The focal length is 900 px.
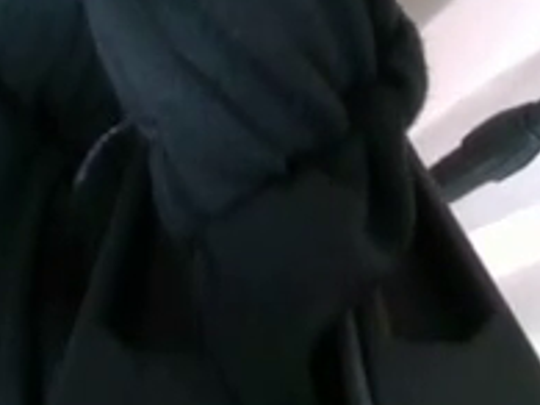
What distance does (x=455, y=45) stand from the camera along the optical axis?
925mm

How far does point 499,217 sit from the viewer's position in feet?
3.50

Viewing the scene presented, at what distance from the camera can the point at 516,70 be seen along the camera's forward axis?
3.000ft

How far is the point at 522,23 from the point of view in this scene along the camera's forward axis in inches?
33.98
